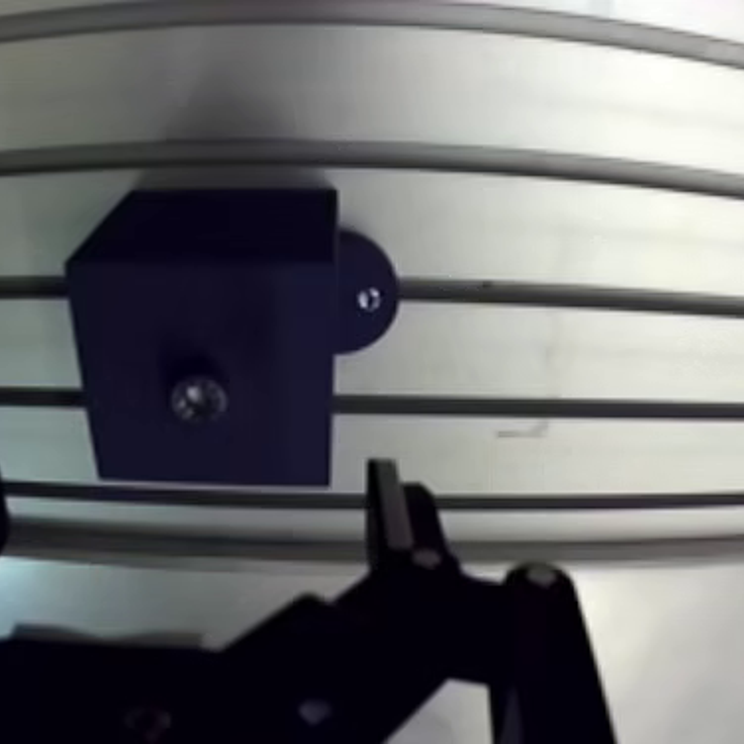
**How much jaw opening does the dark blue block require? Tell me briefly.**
About 7.4 cm across.

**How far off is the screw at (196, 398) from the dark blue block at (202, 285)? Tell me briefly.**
I get 3.3 cm.

